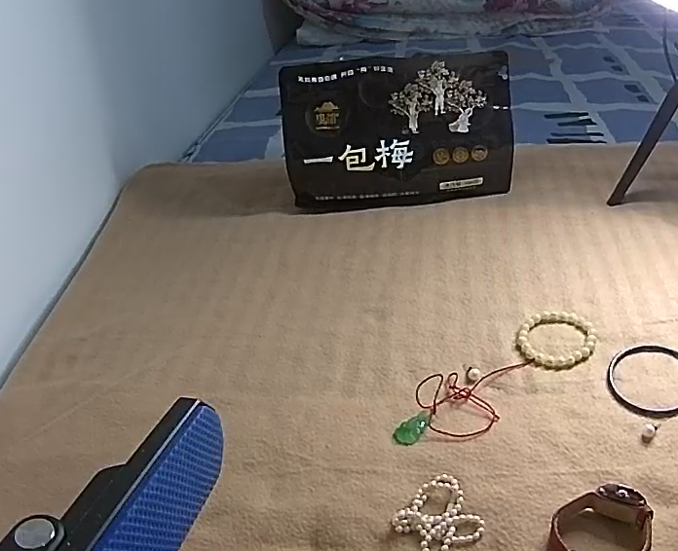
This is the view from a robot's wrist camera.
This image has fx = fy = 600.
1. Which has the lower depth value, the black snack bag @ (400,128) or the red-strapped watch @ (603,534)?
The red-strapped watch is in front.
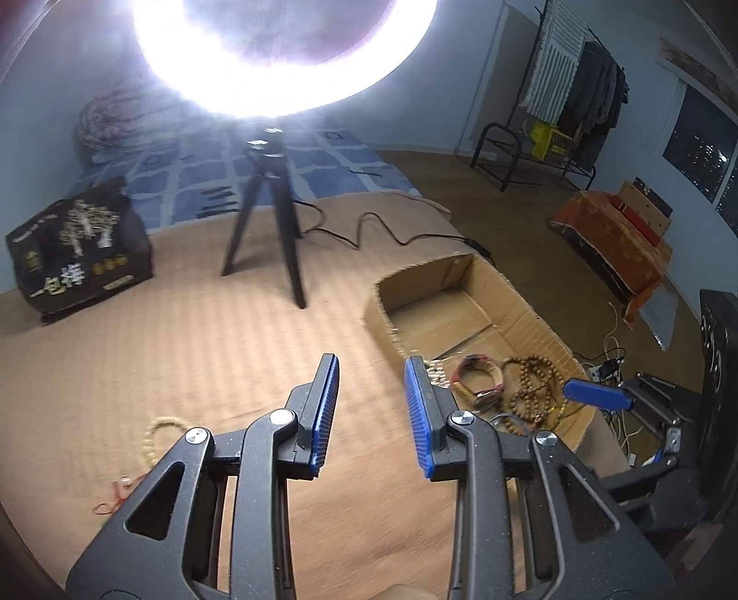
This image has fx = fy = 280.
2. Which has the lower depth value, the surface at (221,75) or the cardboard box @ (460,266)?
The surface at (221,75) is in front.
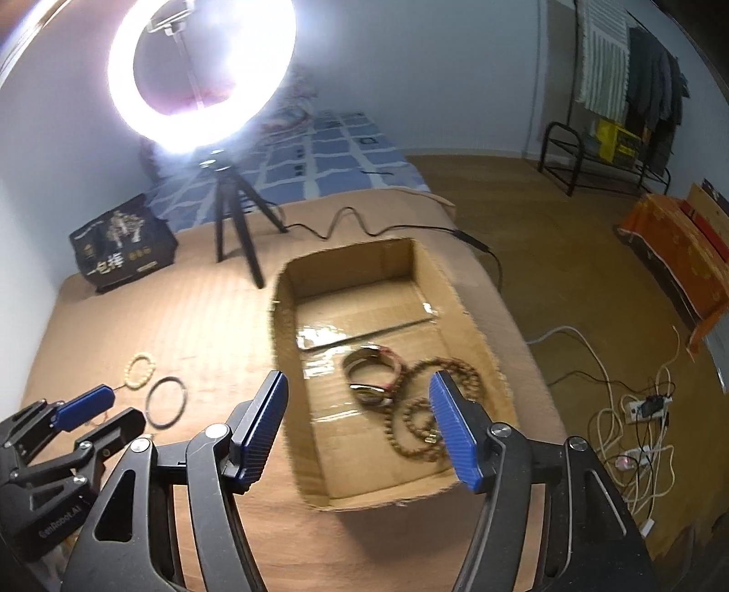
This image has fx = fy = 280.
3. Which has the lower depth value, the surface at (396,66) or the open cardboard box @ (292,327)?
The open cardboard box @ (292,327) is in front.
